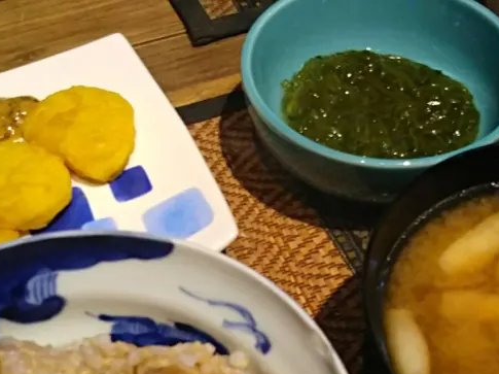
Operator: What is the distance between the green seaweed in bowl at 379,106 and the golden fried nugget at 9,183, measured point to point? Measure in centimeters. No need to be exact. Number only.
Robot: 14
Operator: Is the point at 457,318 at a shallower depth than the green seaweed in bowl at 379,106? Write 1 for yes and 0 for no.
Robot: 1
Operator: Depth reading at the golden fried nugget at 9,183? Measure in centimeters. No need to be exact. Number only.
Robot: 39
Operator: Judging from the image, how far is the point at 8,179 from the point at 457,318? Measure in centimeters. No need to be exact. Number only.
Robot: 17
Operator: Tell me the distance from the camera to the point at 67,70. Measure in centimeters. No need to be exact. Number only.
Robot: 44
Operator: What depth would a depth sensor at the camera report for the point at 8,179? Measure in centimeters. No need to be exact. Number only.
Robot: 39
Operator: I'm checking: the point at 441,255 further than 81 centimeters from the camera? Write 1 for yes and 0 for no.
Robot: 0
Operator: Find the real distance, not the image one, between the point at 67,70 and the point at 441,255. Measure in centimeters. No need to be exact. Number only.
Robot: 18
